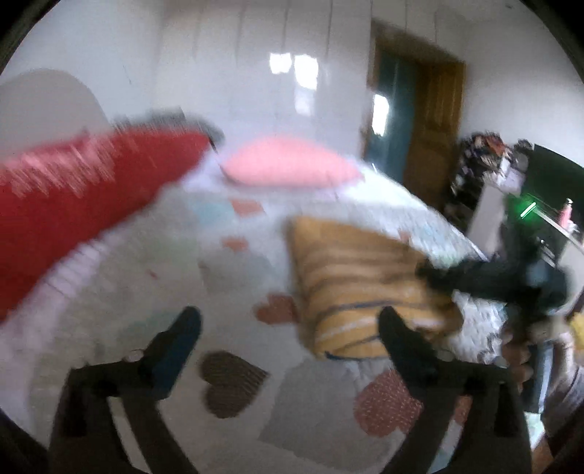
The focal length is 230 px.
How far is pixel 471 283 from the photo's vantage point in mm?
185

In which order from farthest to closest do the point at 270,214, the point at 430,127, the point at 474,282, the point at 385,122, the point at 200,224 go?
the point at 385,122
the point at 430,127
the point at 270,214
the point at 200,224
the point at 474,282

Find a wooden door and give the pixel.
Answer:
(434, 127)

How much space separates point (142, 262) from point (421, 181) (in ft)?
9.840

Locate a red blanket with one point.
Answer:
[80,197]

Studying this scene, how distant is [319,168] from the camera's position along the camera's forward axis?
1.924 feet

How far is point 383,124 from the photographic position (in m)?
2.609

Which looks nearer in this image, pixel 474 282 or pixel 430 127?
pixel 474 282

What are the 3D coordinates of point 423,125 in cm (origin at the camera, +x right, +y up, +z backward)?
(179.0, 157.9, -230.1)

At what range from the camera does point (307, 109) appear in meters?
1.802

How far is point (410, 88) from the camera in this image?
2.280 meters

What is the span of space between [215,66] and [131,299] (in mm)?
2120

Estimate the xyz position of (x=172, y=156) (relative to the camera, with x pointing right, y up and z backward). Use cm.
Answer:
(-35.1, 26.3, -56.9)

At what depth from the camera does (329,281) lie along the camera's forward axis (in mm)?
234

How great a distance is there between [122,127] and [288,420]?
3.155 feet

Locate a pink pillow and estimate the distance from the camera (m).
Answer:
(288, 164), 0.575 m

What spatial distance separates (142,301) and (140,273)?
0.201 feet

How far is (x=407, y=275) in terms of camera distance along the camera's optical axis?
0.235 meters

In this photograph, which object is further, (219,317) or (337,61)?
(337,61)

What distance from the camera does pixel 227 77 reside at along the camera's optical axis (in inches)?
60.78
